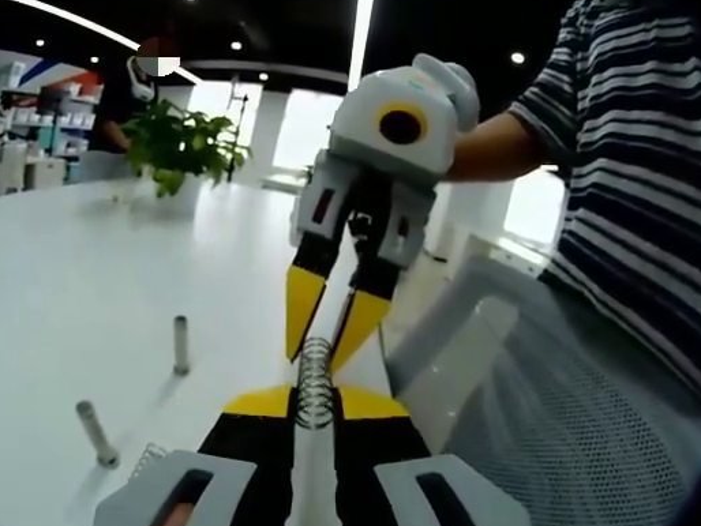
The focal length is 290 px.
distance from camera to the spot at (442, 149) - 15 cm.
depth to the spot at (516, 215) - 368 cm.
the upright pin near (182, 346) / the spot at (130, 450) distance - 10 cm.
